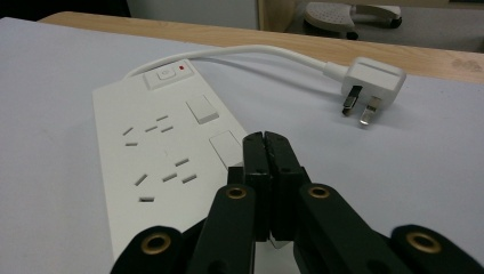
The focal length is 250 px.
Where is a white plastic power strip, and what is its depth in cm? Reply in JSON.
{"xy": [171, 134], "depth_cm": 15.4}
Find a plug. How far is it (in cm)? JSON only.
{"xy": [372, 79], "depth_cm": 16.3}
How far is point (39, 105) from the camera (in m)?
0.239
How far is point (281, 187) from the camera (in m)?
0.076
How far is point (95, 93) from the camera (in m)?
0.198
